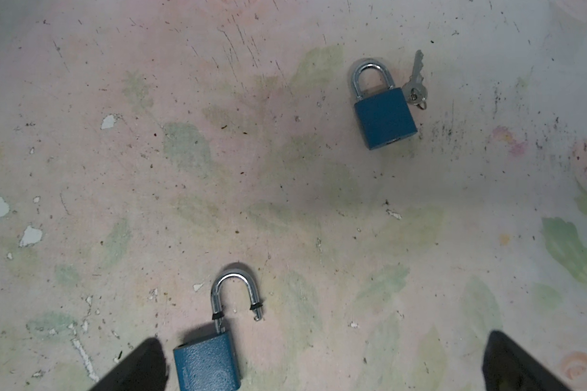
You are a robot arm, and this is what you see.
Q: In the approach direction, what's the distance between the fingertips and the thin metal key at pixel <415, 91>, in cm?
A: 19.0 cm ahead.
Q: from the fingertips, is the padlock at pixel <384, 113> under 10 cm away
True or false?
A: False.
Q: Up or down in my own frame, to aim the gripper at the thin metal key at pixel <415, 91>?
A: Move the gripper up.
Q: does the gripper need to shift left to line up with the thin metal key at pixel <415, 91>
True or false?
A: False.
